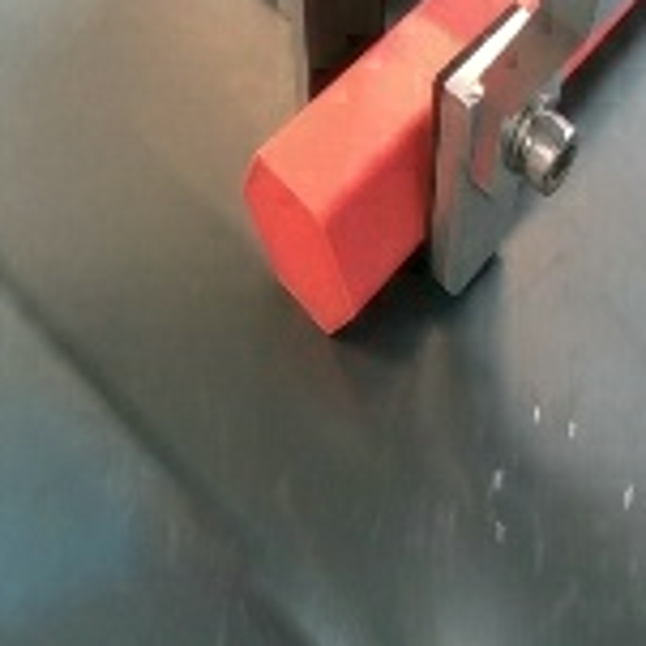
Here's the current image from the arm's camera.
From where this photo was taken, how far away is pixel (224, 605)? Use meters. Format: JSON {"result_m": 0.104}
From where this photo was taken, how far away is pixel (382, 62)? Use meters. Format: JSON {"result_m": 0.133}
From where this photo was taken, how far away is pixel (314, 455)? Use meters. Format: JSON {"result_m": 0.130}
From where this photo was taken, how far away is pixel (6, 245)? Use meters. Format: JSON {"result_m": 0.157}
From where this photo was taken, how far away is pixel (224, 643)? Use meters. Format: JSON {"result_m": 0.099}
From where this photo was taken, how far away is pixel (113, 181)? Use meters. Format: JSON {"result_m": 0.163}
